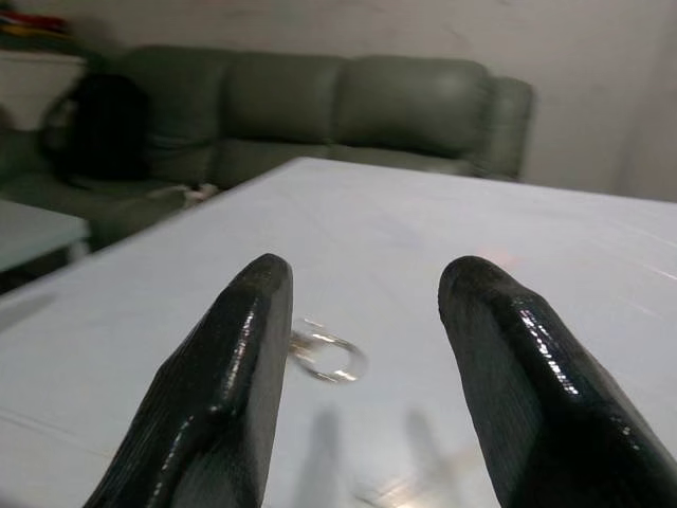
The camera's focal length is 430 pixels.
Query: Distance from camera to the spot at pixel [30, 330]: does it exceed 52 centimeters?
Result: nope
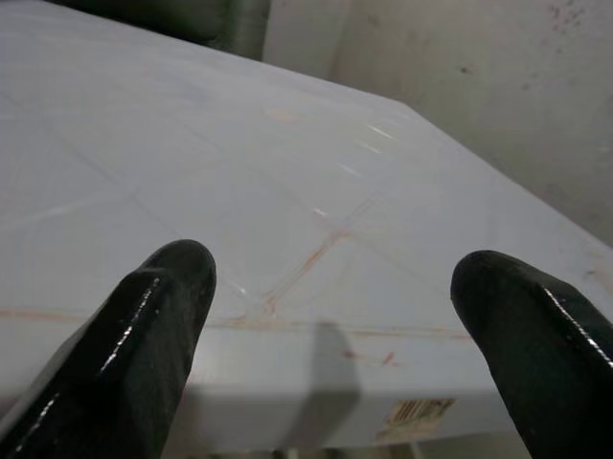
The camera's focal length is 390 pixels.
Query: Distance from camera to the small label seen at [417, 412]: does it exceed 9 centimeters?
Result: yep
